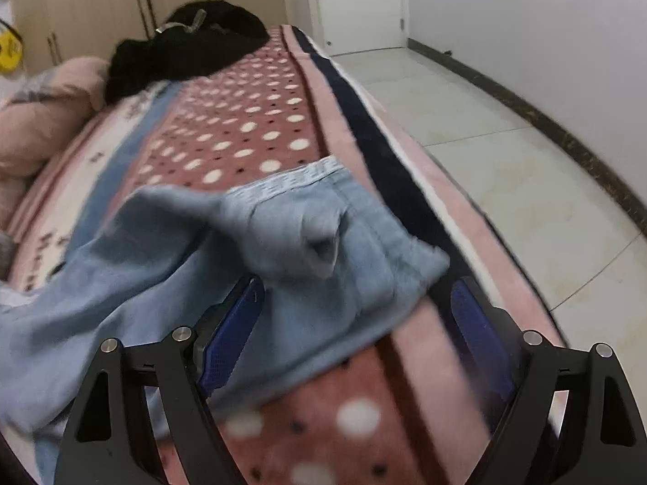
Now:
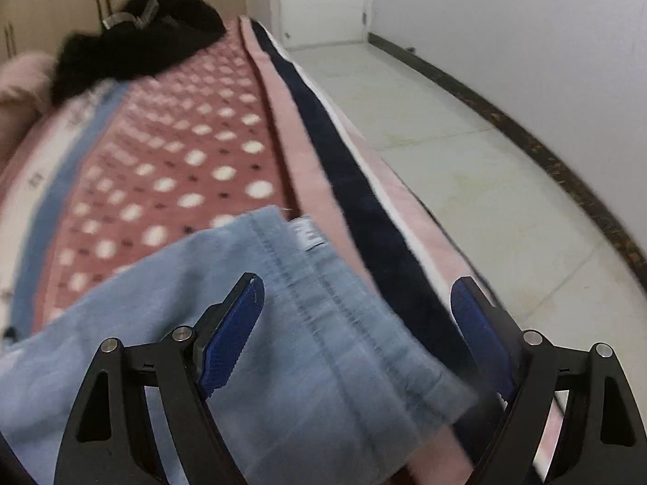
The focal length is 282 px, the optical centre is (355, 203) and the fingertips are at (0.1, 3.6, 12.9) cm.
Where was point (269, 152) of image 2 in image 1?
[309, 120]
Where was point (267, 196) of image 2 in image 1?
[307, 147]
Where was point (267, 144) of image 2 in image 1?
[308, 115]
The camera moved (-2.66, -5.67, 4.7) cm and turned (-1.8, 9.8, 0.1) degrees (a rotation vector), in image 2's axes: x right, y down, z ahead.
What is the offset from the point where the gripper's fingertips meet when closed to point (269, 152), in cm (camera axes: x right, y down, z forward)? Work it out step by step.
Match in image 1: (309, 120)
Lens distortion: small
With the camera's turn undone = (309, 120) rotated by (1.8, -9.8, -0.1) degrees = (257, 106)
Disparity in y = 106 − 152 = -46 px
Pixels from centre = 106 − 203 = -97 px
Depth = (focal length × move down − pixels from centre × move ahead) / disparity = (282 × (-5.67) − (-97) × 4.7) / (-46) = (-1598.94 − (-455.9)) / (-46) = -1143.04 / (-46) = 24.8 cm
Right of the camera ≈ -7.9 cm
Down from the camera ≈ -4.8 cm
Offset = (right, down, depth) − fingertips = (-7.9, -4.8, 24.8) − (0.1, 3.6, 12.9) = (-8.0, -8.4, 11.9) cm
Would the fingertips close on that exact spot? no
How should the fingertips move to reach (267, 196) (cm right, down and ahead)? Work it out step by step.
Match in image 1: (307, 147)
Lens distortion: small
With the camera's turn undone = (307, 147) rotated by (1.8, -9.8, -0.1) degrees = (255, 135)
Disparity in y = 135 − 196 = -61 px
Pixels from centre = 135 − 203 = -68 px
Depth = (focal length × move down − pixels from centre × move ahead) / disparity = (282 × (-5.67) − (-68) × 4.7) / (-61) = (-1598.94 − (-319.6)) / (-61) = -1279.34 / (-61) = 21.0 cm
Right of the camera ≈ -6.7 cm
Down from the camera ≈ -0.6 cm
Offset = (right, down, depth) − fingertips = (-6.7, -0.6, 21.0) − (0.1, 3.6, 12.9) = (-6.8, -4.2, 8.1) cm
Would the fingertips close on that exact spot? no
